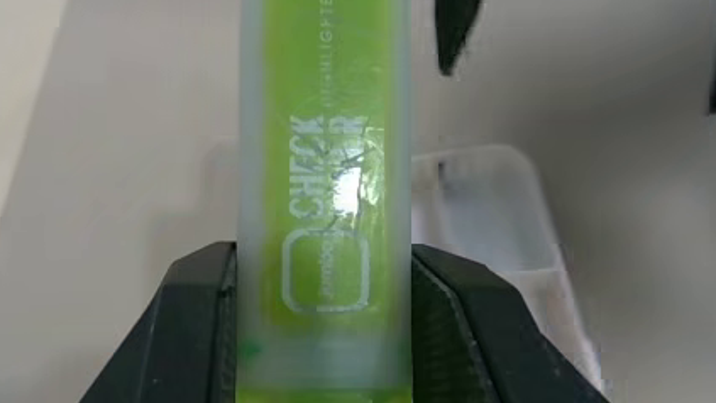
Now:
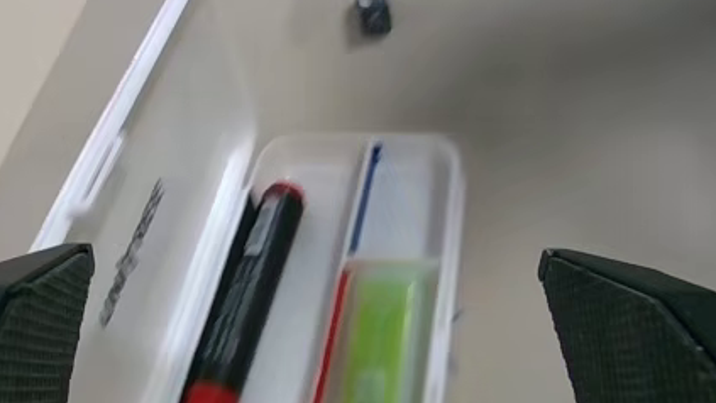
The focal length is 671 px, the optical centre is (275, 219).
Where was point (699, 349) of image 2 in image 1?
on the gripper
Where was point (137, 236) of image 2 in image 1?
hidden
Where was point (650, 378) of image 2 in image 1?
on the gripper
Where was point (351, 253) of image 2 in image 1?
hidden
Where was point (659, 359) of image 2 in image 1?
on the gripper
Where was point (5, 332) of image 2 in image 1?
on the gripper
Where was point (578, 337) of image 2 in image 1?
on the gripper
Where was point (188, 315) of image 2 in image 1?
out of view
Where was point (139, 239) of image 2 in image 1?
out of view
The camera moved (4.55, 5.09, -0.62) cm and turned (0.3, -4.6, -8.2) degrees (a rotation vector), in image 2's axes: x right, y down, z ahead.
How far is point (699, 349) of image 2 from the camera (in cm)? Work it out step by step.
In image 1: it moves with the camera, so can't triangulate
Depth ≈ 6.7 cm
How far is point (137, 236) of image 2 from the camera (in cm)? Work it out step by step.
In image 1: hidden, so can't triangulate
Depth ≈ 20.9 cm
